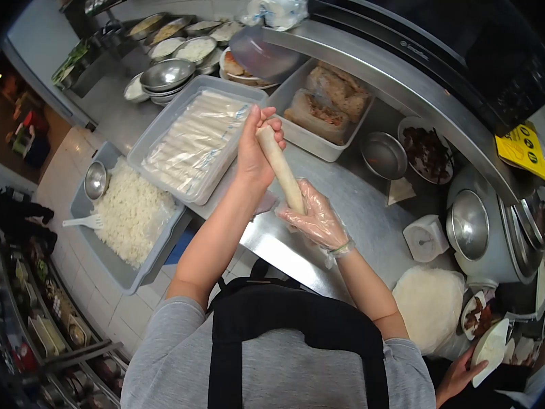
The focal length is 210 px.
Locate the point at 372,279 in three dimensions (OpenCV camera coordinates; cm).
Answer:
(17.3, 12.9, 31.5)

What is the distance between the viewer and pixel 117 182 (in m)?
0.709

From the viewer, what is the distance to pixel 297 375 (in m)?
0.154

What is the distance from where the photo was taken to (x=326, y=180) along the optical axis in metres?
0.545

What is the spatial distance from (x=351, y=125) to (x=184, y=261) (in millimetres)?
583

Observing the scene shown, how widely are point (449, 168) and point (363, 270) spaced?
0.552 meters

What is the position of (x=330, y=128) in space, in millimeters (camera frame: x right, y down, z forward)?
(154, -205, 523)

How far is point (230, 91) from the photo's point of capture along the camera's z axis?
58.7cm

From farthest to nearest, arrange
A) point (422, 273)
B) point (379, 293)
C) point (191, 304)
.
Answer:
point (422, 273) → point (379, 293) → point (191, 304)

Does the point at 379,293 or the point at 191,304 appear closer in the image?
the point at 191,304

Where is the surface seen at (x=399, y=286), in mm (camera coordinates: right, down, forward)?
(336, 215, 449)

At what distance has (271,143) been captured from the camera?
0.303 m

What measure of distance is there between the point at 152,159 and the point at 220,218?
0.359 meters

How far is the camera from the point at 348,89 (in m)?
0.551

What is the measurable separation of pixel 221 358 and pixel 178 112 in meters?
0.618

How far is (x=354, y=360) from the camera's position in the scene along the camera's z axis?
174mm

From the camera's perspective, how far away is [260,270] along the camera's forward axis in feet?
3.993

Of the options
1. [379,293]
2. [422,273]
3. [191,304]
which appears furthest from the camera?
[422,273]

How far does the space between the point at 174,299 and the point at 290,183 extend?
243mm

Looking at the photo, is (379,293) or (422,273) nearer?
(379,293)

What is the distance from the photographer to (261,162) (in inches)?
11.80

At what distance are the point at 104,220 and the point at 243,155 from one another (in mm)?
802

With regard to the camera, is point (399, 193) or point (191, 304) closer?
point (191, 304)
